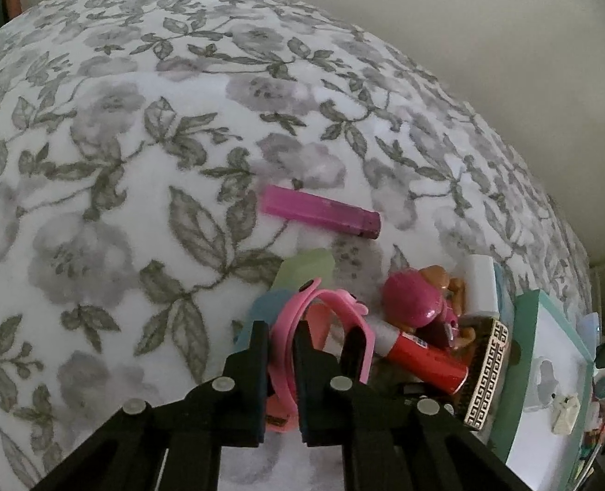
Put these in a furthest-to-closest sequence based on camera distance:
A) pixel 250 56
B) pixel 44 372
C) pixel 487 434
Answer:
pixel 250 56, pixel 487 434, pixel 44 372

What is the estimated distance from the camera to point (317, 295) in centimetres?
13.0

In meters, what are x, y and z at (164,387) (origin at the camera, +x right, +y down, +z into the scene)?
(-0.069, 0.072, 0.119)

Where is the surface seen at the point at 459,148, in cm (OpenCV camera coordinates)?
(18.7, -11.5, 28.8)

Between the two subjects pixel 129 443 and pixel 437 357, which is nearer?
pixel 129 443

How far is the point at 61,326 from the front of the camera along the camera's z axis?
0.109 metres

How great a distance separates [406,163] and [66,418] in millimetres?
312

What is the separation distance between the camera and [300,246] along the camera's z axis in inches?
6.83

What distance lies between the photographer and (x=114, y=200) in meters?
0.144

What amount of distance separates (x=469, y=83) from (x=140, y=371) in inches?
22.02

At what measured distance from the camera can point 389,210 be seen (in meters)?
0.209

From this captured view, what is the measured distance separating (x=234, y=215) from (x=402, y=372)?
0.146 meters

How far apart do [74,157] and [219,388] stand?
0.596 ft

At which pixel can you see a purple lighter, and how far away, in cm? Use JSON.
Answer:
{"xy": [320, 211], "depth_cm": 17.8}

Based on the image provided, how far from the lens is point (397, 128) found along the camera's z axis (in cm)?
25.5

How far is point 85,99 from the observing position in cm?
16.0

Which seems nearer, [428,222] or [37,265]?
[37,265]

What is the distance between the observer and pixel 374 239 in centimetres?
19.2

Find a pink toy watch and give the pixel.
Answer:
[315,309]
